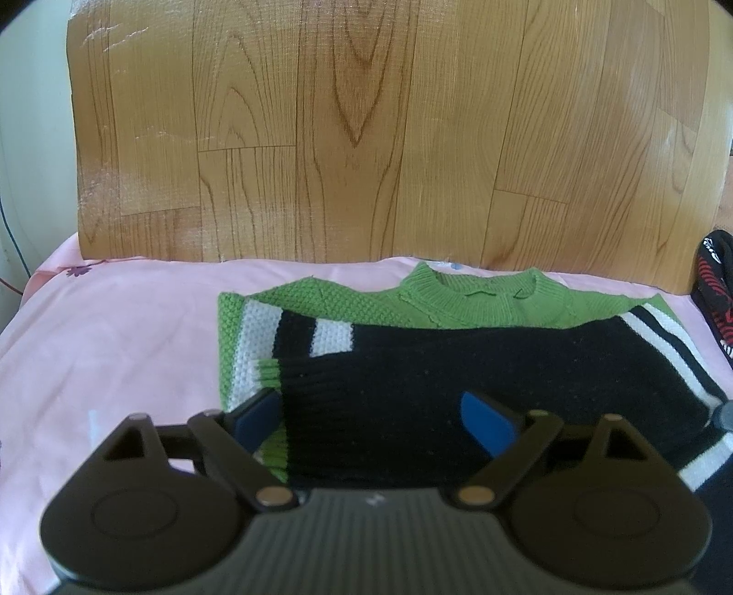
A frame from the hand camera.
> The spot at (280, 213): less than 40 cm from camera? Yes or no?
Yes.
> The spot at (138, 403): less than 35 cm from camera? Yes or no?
Yes.
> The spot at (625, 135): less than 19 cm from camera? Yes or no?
No.
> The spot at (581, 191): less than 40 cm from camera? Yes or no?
Yes.
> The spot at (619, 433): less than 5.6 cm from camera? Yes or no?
No.
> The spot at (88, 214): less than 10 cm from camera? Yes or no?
No.
